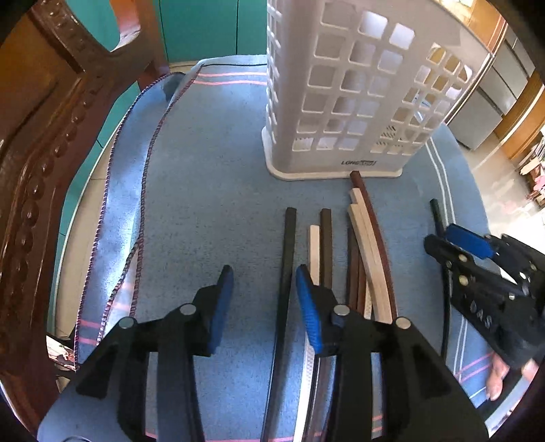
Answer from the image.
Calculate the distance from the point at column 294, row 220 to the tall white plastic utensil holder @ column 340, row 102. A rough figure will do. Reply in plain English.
The Euclidean distance from the point at column 294, row 220 to the tall white plastic utensil holder @ column 340, row 102 measures 8 cm.
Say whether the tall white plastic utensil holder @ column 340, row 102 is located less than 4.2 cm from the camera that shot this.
No
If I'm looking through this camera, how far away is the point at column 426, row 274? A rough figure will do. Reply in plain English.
From the lens, the point at column 426, row 274 is about 13 cm away.
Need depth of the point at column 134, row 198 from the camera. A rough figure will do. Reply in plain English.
The image puts the point at column 134, row 198 at a depth of 14 cm.
